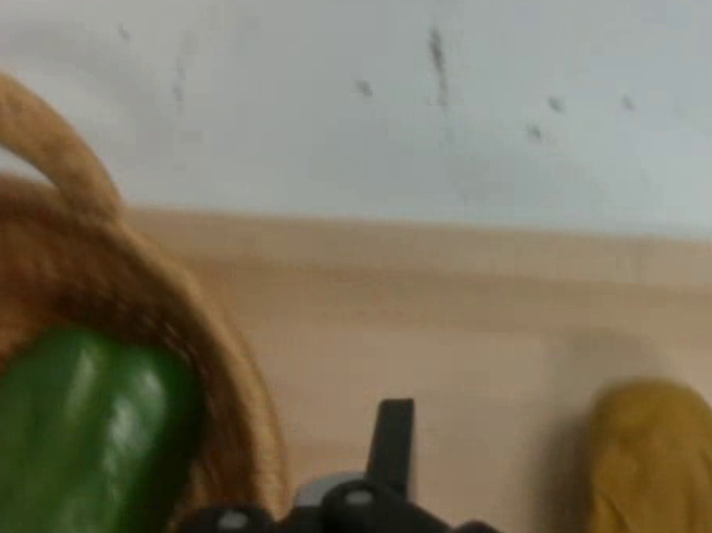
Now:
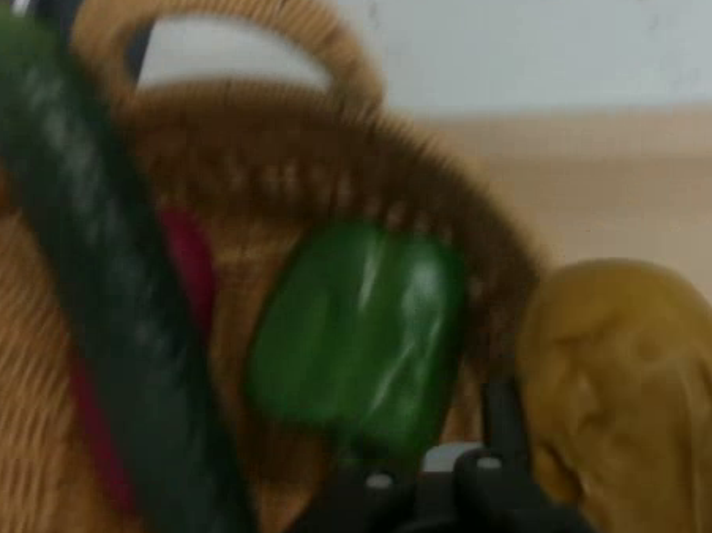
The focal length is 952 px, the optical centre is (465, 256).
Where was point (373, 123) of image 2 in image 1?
[108, 231]
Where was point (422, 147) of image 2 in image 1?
[151, 260]
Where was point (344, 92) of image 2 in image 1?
[75, 199]
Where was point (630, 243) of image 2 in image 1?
[393, 359]
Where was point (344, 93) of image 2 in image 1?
[75, 200]
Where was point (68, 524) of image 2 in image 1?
out of view
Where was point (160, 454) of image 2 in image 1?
out of view
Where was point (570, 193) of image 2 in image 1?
[342, 301]
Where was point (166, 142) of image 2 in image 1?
out of view
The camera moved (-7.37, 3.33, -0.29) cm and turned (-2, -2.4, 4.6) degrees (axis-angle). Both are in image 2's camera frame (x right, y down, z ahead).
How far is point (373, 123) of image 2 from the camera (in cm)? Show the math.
Match in image 1: (108, 231)
Lens distortion: small
Corrected for the turn = (108, 231) rotated by (2, 2.4, -4.6) degrees = (150, 225)
Parallax in x = 150 − 373 = -223 px
Pixels from centre = 150 − 465 = -315 px
Depth = (focal length × move right − pixels from centre × move ahead) ÷ parallax = (952 × (-7.37) − (-315) × (-0.29)) ÷ (-223) = (-7016.24 − 91.35) ÷ (-223) = -7107.59 ÷ (-223) = 31.9 cm
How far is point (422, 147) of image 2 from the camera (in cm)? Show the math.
Match in image 1: (151, 260)
Lens distortion: small
Corrected for the turn = (151, 260) rotated by (2, 2.4, -4.6) degrees = (195, 250)
Parallax in x = 195 − 422 = -227 px
Pixels from centre = 195 − 465 = -270 px
Depth = (focal length × move right − pixels from centre × move ahead) ÷ parallax = (952 × (-7.37) − (-270) × (-0.29)) ÷ (-227) = (-7016.24 − 78.3) ÷ (-227) = -7094.54 ÷ (-227) = 31.3 cm
